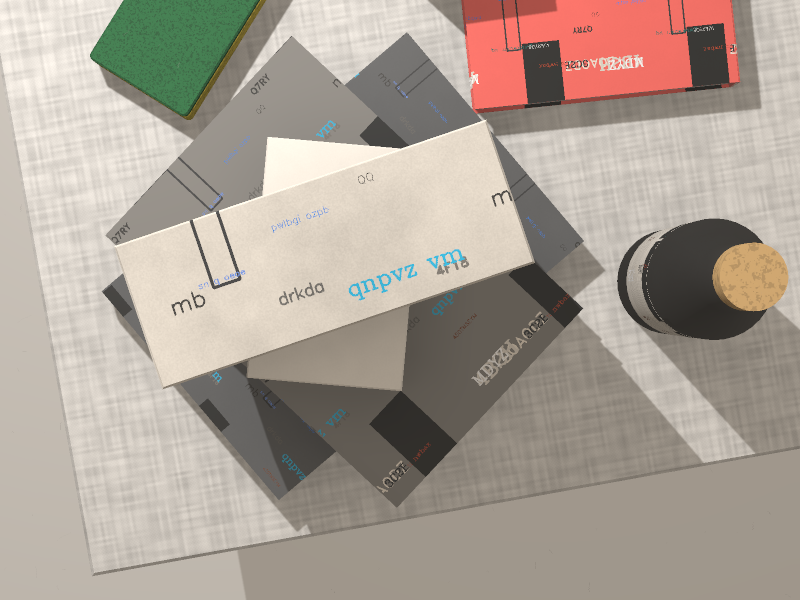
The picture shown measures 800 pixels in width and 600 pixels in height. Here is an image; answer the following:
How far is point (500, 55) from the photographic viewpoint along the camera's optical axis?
0.94 meters

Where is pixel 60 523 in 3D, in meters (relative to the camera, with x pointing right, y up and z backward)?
(-0.317, -0.209, -1.571)

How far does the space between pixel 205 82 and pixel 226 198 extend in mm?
70

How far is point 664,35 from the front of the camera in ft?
3.09

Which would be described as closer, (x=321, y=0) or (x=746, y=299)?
(x=746, y=299)

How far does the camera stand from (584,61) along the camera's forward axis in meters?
0.94

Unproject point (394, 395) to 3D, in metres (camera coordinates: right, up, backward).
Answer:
(-0.003, -0.052, -0.921)

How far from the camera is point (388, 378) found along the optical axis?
0.88 metres

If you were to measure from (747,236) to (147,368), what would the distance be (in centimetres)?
35.6

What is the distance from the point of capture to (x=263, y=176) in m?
0.92

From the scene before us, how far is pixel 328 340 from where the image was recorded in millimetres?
876

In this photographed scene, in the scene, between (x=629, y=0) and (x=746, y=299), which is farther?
(x=629, y=0)

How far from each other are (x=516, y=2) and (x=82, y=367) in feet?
1.06

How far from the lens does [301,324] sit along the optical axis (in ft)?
2.17

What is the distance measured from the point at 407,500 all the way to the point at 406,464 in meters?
0.05

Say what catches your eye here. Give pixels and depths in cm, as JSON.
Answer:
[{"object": "bottle", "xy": [701, 279], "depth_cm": 77.7}]

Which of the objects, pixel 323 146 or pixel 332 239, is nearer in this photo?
pixel 332 239

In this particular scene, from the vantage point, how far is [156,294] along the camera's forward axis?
660 mm
